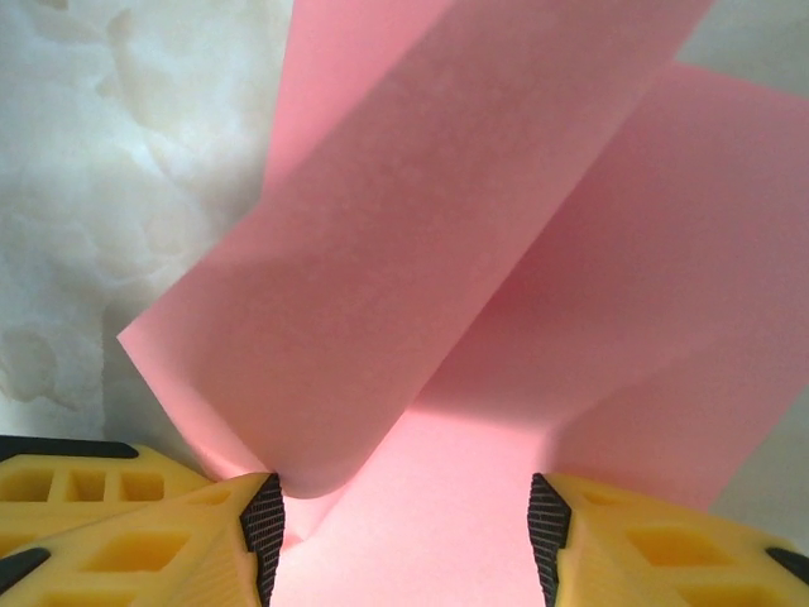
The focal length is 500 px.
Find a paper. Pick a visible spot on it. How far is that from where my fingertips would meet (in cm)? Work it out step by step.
Where the fingertips would meet: pixel (408, 496), depth ≈ 9.3 cm
Paper: pixel (298, 340), depth ≈ 9.7 cm
Forward = object depth − fingertip depth = 9.7 − 9.3 = 0.4 cm
Right of the fingertips ≈ -2.1 cm
Down from the fingertips ≈ -2.9 cm
Distance = √(forward² + right² + down²) = √(0.4² + (-2.1)² + (-2.9)²) = 3.6 cm
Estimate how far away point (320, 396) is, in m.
0.099
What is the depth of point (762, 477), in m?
0.082
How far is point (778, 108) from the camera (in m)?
0.066
